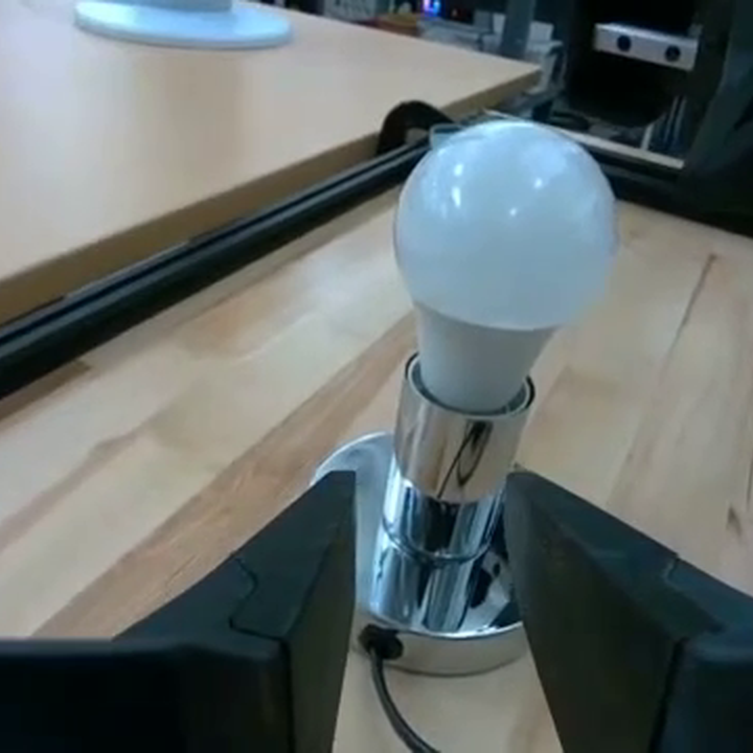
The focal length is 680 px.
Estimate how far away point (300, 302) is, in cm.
38.8
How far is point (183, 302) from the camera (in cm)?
37.4
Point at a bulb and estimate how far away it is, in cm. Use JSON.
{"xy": [503, 220], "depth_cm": 14.2}
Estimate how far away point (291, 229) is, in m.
0.45
